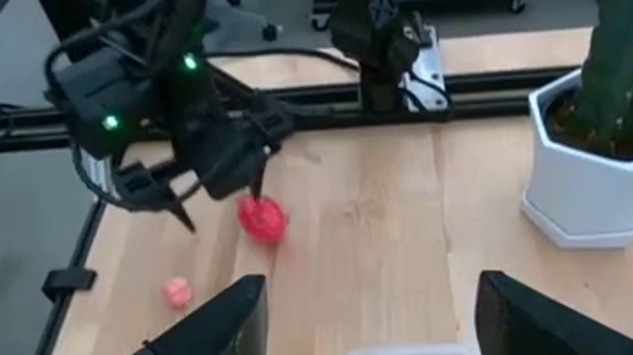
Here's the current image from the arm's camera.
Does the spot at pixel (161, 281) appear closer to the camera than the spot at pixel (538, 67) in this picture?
yes

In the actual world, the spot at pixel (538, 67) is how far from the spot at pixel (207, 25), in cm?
49.3

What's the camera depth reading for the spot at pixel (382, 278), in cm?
60.2

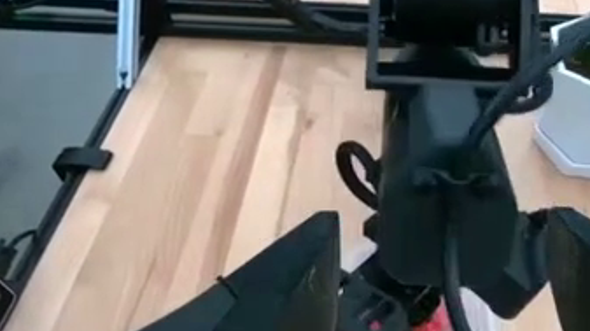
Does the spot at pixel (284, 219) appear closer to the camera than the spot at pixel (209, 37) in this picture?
yes

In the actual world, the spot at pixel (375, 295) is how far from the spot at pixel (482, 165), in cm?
12.1

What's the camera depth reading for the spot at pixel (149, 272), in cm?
58.6

